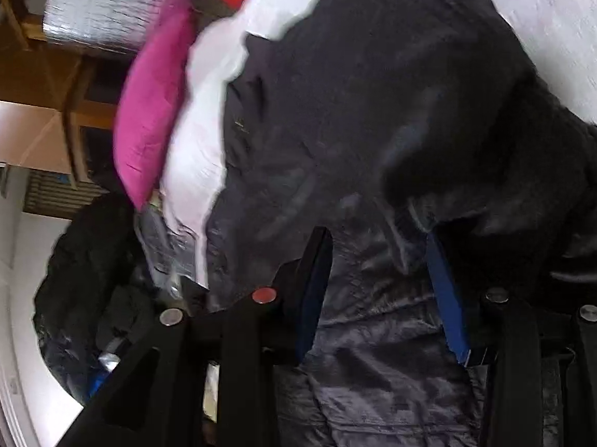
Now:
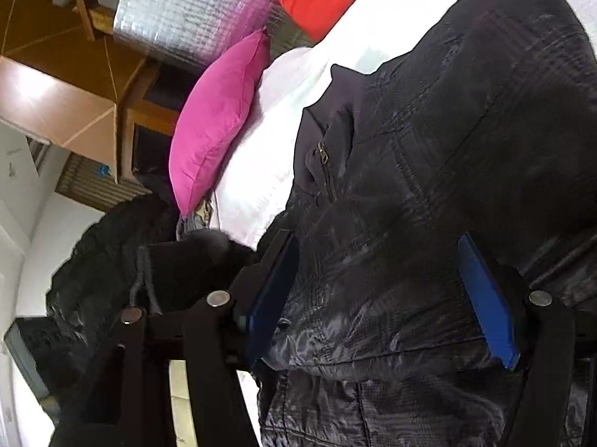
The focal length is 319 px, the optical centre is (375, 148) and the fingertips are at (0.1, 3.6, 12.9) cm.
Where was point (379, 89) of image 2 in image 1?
[282, 55]
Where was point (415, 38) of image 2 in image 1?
out of view
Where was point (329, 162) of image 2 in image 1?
[248, 134]
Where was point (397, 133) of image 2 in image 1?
[296, 98]
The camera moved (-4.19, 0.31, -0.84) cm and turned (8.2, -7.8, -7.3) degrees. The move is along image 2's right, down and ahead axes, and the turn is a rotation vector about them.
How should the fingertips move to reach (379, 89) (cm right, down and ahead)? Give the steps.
Same point in image 1: (282, 55)
Lens distortion: too large to triangulate
Depth by eye ≈ 30.4 cm
Right of the camera = (x − centre x) × depth ÷ focal length = (379 − 375) × 30.4 ÷ 319 = 0.4 cm
Down from the camera = (y − centre y) × depth ÷ focal length = (89 − 148) × 30.4 ÷ 319 = -5.6 cm
Offset = (right, down, depth) − fingertips = (0.4, -5.6, 30.4) − (0.1, 3.6, 12.9) = (0.3, -9.2, 17.5) cm
Would the fingertips close on that exact spot? no
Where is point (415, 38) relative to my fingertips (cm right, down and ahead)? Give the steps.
Same point in image 1: out of view, so can't triangulate
Depth by eye ≈ 33.3 cm
Right of the camera ≈ 4.4 cm
Down from the camera ≈ -12.1 cm
Offset = (right, down, depth) − fingertips = (4.4, -12.1, 33.3) − (0.1, 3.6, 12.9) = (4.3, -15.7, 20.4) cm
Would the fingertips close on that exact spot? no
